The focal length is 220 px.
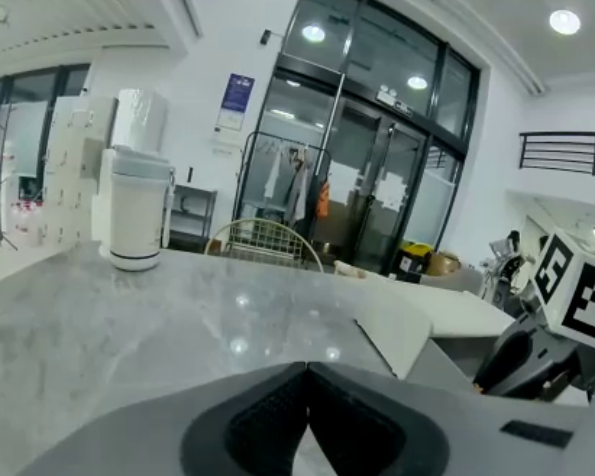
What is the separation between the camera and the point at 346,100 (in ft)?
9.267

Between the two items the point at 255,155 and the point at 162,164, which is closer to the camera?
the point at 162,164

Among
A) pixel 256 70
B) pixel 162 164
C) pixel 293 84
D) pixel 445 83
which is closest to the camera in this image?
pixel 162 164

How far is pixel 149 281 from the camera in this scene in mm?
286

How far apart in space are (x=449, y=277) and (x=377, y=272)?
237.5cm

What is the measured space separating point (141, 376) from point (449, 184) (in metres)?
4.507

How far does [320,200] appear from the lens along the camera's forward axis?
267.4 centimetres

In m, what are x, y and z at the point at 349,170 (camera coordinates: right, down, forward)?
(0.750, -1.000, 3.087)

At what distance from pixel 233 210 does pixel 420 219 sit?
9.973 feet

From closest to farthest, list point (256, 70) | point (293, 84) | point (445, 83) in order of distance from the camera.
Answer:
point (256, 70), point (293, 84), point (445, 83)

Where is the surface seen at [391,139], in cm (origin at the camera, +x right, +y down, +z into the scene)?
(142.3, -153.4, 307.4)

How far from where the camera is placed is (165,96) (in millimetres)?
2162

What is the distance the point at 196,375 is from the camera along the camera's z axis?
0.162m

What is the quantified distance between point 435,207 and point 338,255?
1.994 meters

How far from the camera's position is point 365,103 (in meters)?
2.872

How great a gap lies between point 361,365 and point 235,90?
9.602 ft

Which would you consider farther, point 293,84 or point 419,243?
point 419,243

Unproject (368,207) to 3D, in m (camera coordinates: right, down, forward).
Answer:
(1.081, -0.477, 3.249)

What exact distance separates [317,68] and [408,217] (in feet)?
8.632

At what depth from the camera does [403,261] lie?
11.371 ft

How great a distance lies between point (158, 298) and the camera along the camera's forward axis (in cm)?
25.3

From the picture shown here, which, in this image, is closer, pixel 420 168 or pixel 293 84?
pixel 293 84

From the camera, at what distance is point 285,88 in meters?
2.679
